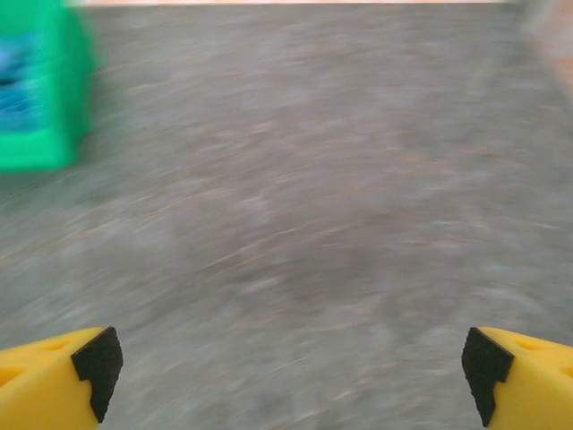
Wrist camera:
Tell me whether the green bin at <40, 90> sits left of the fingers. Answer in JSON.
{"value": true}
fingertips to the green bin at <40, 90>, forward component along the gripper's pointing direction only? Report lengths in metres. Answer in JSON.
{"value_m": 0.195}
